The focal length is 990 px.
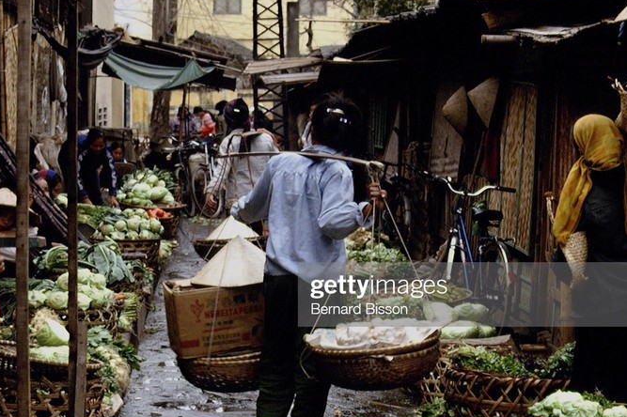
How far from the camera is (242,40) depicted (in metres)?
49.2

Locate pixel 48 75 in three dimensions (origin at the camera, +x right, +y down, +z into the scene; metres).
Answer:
(-4.45, -2.23, 16.61)

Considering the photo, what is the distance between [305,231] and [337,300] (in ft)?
1.61

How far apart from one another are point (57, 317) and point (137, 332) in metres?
2.78

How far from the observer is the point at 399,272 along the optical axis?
11840 millimetres

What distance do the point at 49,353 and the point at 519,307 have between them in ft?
18.7

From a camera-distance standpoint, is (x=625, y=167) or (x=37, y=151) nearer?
(x=625, y=167)

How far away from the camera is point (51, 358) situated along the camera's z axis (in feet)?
19.2

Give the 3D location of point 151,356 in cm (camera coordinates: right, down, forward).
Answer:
(-157, 143, 957)

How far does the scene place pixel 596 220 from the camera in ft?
20.2

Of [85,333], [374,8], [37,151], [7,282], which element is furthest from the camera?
[374,8]

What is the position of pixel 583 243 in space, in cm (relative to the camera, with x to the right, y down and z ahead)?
(170, 22, 621)

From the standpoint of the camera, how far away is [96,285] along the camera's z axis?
8.24 meters

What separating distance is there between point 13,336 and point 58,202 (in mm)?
6312

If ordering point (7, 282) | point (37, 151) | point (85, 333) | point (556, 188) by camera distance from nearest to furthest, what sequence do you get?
point (85, 333) → point (7, 282) → point (556, 188) → point (37, 151)

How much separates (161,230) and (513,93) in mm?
5417

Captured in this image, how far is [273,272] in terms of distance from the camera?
6.46 meters

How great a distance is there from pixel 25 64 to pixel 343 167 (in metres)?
2.93

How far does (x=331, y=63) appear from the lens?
1586 cm

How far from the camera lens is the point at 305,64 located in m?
18.3

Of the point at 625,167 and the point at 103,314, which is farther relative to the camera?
the point at 103,314

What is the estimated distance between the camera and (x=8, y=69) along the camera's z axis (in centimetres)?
1146

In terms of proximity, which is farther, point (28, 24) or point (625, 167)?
point (625, 167)
